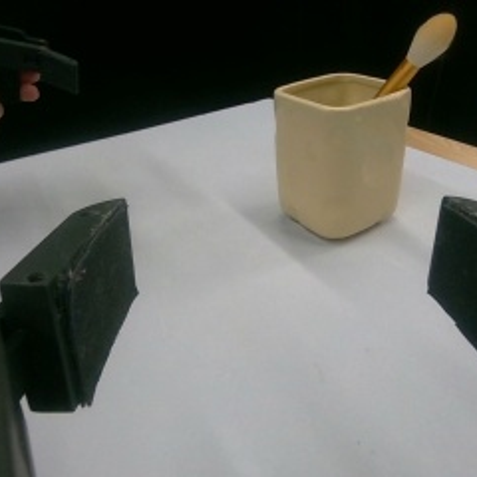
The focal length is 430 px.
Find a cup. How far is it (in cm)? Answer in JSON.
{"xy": [342, 152], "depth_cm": 30.3}
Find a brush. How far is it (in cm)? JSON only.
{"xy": [422, 52], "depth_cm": 29.8}
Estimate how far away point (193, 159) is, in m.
0.520
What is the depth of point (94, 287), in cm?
8.3
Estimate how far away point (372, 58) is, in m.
1.238
